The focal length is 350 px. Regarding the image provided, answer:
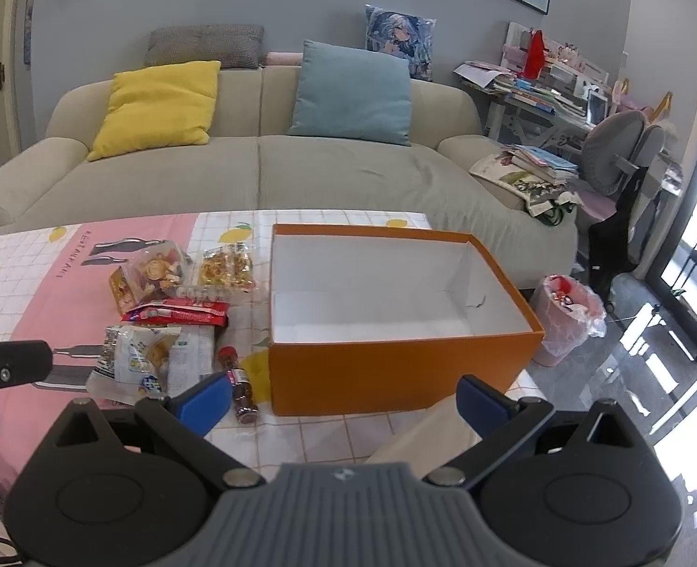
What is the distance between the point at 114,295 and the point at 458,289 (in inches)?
21.21

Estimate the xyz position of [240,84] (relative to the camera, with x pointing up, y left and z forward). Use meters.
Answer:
(0.790, 0.425, 1.174)

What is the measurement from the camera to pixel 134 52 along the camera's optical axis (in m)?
1.091

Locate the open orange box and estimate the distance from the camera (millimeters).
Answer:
(397, 371), 336 millimeters

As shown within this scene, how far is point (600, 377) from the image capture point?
104.1 centimetres

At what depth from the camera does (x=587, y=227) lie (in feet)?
3.591

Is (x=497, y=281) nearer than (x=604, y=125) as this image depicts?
Yes

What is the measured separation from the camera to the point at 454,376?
360mm

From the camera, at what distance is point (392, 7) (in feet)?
4.010

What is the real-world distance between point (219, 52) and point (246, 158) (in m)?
0.606

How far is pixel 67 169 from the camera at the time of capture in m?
0.905

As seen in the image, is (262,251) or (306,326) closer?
(306,326)

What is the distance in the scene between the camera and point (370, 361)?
12.53 inches

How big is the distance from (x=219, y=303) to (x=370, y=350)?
23.1 centimetres

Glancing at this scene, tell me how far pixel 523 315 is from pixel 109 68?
71.30 inches

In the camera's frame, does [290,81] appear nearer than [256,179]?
No

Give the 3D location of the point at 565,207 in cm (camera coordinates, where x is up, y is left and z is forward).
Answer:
(26.0, -72.6, 98.8)

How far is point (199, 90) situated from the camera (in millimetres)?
1042
